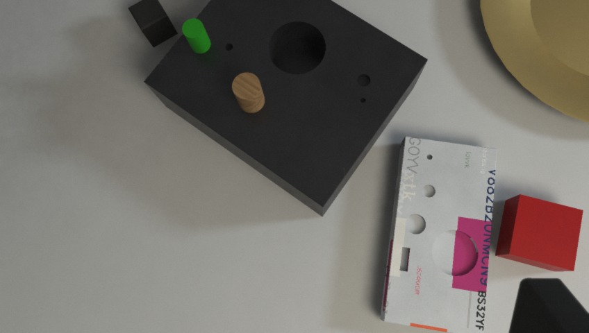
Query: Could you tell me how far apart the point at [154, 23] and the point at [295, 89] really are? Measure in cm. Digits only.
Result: 15
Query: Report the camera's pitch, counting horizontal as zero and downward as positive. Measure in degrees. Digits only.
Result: 77
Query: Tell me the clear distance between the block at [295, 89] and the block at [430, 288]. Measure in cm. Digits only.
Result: 2
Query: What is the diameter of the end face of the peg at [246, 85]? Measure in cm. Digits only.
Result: 2
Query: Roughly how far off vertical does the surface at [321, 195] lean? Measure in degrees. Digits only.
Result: 90
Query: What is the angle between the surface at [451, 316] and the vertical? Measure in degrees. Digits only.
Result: 90
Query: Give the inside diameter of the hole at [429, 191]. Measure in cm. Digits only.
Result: 1
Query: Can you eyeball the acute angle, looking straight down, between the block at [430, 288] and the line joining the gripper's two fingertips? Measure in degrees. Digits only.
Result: 81
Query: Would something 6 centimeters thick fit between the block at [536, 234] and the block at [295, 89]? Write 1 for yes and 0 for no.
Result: 1
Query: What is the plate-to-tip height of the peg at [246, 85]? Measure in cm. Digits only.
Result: 3
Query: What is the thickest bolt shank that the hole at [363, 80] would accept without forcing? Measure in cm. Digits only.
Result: 1
